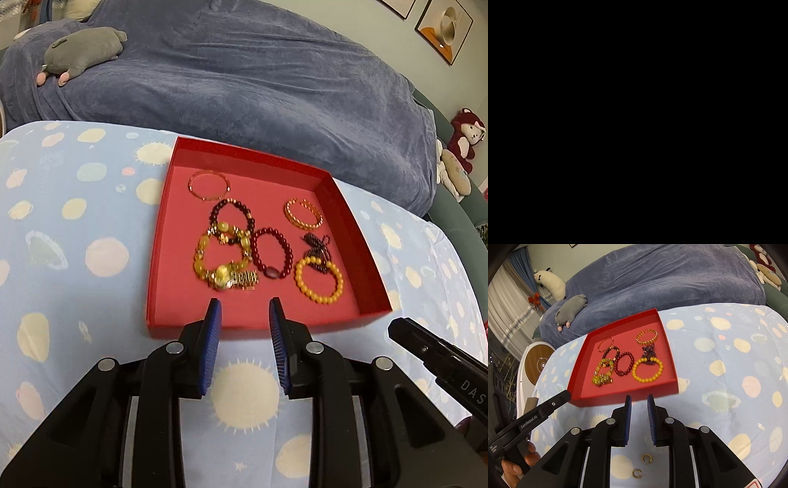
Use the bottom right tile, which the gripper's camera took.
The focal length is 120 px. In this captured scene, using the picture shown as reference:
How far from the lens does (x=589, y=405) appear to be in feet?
0.757

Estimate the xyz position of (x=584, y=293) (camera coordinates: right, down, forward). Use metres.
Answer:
(-0.661, -0.941, 1.073)

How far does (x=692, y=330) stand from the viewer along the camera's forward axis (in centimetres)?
26.6

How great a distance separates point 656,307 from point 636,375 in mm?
648

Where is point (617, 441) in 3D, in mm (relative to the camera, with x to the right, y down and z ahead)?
(-14, 47, 65)

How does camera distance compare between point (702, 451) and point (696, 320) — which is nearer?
point (702, 451)

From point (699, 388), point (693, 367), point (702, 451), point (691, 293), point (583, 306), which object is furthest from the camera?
point (583, 306)

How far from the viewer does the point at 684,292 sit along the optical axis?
600 mm

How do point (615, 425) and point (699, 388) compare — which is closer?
point (615, 425)

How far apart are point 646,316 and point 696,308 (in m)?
0.184

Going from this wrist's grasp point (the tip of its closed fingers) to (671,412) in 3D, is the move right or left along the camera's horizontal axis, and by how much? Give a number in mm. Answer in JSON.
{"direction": "right", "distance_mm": 53}

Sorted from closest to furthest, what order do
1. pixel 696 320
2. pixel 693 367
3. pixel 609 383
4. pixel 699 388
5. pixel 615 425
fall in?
1. pixel 615 425
2. pixel 699 388
3. pixel 693 367
4. pixel 609 383
5. pixel 696 320

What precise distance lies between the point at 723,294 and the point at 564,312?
137.5 centimetres

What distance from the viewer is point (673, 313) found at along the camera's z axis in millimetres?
339

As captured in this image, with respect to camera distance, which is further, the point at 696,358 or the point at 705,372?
the point at 696,358

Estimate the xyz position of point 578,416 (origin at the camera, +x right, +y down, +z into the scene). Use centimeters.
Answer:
(-14.7, 11.1, 24.0)

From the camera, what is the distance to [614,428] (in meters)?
0.074

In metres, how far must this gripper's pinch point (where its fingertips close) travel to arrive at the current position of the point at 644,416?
0.076

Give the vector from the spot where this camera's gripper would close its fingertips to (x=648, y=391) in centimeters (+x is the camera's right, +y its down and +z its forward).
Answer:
(1.4, -0.4, 4.9)

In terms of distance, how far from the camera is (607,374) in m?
0.274

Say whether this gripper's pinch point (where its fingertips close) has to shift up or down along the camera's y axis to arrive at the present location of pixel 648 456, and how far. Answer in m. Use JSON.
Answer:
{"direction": "down", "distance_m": 0.099}

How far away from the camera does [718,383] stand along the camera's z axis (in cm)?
17.1

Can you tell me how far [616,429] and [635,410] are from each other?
13.3 cm

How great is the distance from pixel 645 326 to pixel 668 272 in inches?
33.31

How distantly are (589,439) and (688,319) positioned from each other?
35.6cm

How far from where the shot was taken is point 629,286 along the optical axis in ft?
2.925

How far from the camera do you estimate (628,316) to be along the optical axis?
2.532ft
